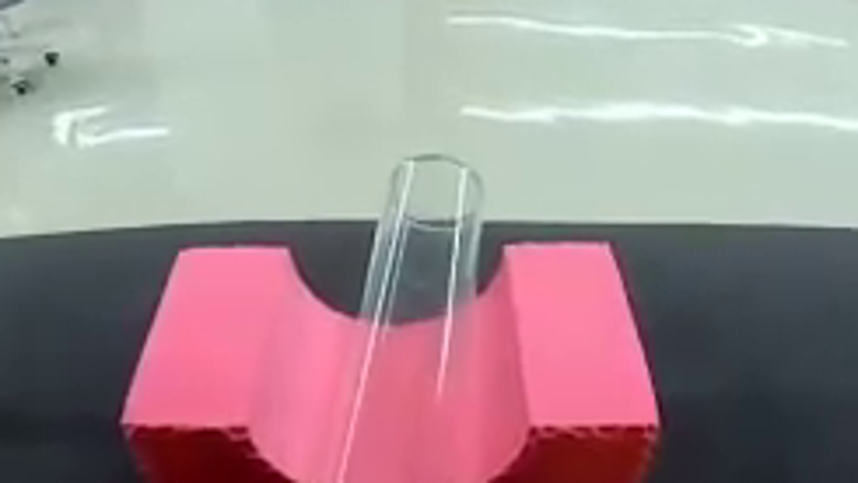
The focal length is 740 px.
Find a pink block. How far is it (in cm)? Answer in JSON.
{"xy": [544, 453], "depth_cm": 10.6}
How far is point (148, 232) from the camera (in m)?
0.215
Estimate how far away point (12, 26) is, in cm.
316.9
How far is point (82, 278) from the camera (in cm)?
19.9
